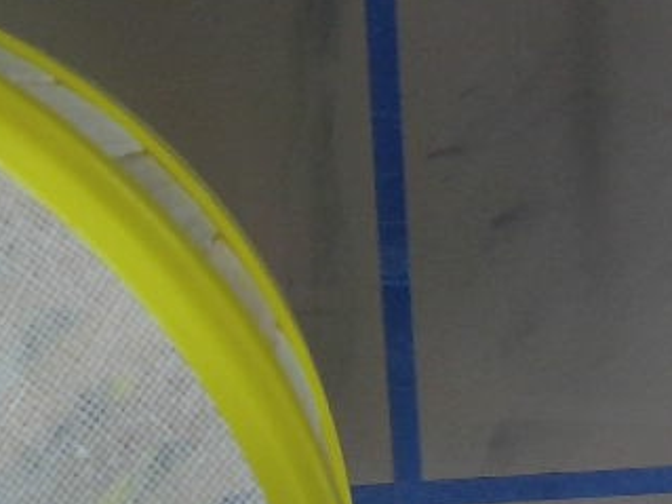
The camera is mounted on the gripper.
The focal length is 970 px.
[request] Can you tell me which is farther away, the spot at pixel (112, 121) or the spot at pixel (388, 218)?
[reply] The spot at pixel (388, 218).
[request] I want to know how far the spot at pixel (228, 281) is from the camera.
[reply] Approx. 112 millimetres.
[request] For the spot at pixel (41, 289) and the spot at pixel (255, 224), which is farther from the camera?
[reply] The spot at pixel (255, 224).
